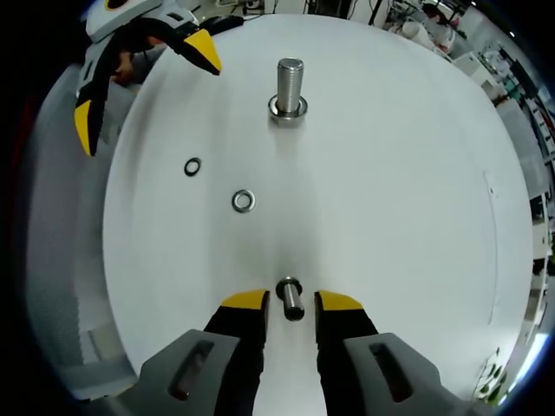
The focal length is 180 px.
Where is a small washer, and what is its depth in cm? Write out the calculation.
Location: (241, 208)
Endpoints: (232, 201), (255, 201)
Size in the image = 255 - 232 = 23 px
Physical size ≈ 1.9 cm
Depth = focal length × physical size / size in the image = 180 × 1.9 / 23 = 14.9 cm
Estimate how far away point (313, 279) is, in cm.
13.7
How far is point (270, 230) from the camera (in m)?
0.144
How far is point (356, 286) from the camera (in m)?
0.136
